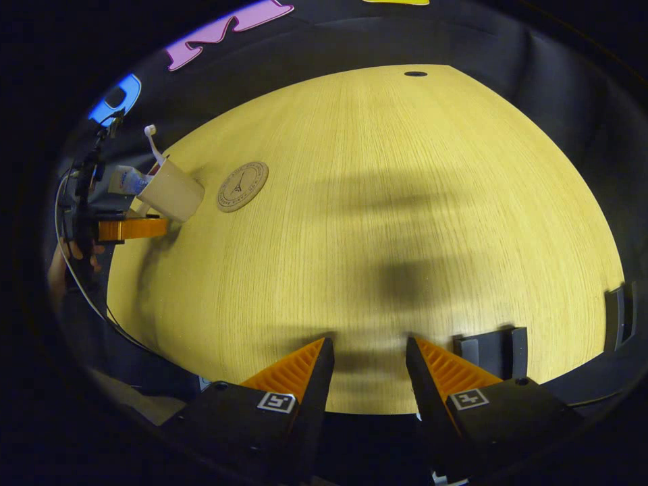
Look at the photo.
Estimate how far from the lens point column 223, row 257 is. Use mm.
around 244mm
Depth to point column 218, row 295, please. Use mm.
around 223mm
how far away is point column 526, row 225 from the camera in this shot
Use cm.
around 13.1cm
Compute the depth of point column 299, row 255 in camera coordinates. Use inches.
around 8.0in
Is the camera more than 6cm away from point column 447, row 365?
yep
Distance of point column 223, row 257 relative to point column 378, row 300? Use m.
around 0.188m
